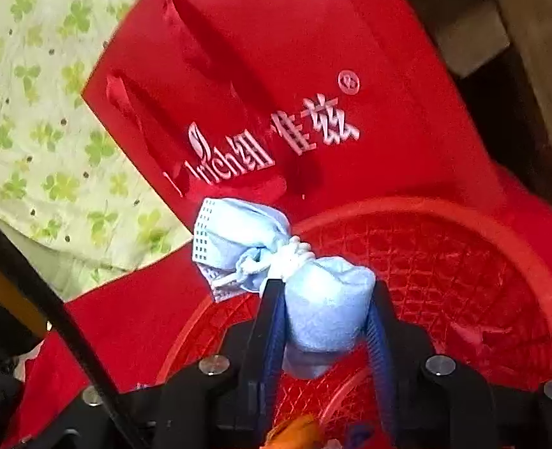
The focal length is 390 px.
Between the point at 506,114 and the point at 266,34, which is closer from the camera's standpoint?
the point at 266,34

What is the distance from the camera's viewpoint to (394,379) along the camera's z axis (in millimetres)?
77

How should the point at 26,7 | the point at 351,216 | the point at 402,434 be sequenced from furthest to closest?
the point at 26,7
the point at 351,216
the point at 402,434

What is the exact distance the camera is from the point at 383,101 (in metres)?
0.21

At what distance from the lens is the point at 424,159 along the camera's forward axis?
22.0 centimetres

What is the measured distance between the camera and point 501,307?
161mm

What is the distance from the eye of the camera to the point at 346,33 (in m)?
0.18

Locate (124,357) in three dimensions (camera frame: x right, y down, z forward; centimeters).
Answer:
(-28.3, 24.8, 66.1)

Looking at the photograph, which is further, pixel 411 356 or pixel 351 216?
pixel 351 216

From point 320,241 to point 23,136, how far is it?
1.17 meters

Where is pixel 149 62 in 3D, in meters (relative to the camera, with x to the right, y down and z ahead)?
(-0.102, -0.122, 0.276)

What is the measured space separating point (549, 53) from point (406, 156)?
0.907 ft

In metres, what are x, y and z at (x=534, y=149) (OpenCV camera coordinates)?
(0.327, -0.090, 0.415)

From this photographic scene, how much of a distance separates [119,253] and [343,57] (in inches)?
37.34

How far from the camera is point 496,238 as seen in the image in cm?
15.8

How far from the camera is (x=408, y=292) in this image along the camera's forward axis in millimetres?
229

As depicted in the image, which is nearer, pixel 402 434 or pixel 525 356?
pixel 402 434

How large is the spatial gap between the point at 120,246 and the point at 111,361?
0.39m

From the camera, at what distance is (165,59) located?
263 mm

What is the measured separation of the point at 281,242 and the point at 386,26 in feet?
0.46

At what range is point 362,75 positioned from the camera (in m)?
0.20

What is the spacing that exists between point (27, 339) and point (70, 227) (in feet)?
1.64

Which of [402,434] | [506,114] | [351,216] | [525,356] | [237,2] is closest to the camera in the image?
[402,434]
